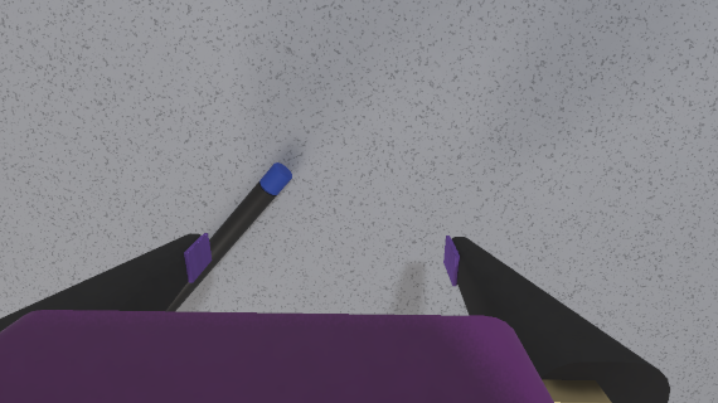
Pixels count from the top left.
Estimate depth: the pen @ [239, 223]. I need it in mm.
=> 168
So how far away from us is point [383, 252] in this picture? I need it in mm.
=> 180
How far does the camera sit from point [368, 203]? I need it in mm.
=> 174
